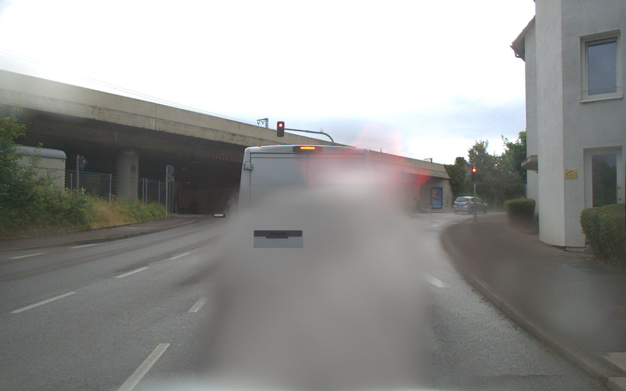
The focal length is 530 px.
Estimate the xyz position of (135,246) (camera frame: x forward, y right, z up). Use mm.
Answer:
(16454, -5701, -1610)

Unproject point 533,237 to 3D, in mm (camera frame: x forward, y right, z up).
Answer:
(16713, 6834, -1366)

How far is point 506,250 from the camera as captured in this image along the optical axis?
13.3 meters

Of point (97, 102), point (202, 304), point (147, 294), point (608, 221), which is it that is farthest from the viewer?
point (97, 102)

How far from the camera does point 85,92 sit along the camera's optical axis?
3185 cm

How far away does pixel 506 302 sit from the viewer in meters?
7.29

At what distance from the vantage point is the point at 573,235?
43.8 feet

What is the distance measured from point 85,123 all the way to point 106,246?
19.5 m

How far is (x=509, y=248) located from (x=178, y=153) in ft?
103

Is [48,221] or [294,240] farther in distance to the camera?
[48,221]

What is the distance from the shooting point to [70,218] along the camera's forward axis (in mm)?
20438

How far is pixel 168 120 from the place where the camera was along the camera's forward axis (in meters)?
36.5

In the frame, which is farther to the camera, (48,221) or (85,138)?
(85,138)

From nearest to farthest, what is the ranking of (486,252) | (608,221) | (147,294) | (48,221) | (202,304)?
1. (202,304)
2. (147,294)
3. (608,221)
4. (486,252)
5. (48,221)

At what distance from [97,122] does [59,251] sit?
20.2m

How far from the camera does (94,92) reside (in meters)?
32.3

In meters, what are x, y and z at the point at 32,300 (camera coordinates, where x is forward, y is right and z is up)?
(7.77, -4.22, -1.52)

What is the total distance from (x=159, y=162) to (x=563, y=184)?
40.2 m

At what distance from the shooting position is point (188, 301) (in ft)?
25.5

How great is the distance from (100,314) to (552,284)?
677 cm

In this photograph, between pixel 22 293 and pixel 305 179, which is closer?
pixel 305 179

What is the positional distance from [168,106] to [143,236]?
56.7 feet

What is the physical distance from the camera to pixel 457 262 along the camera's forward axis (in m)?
12.1
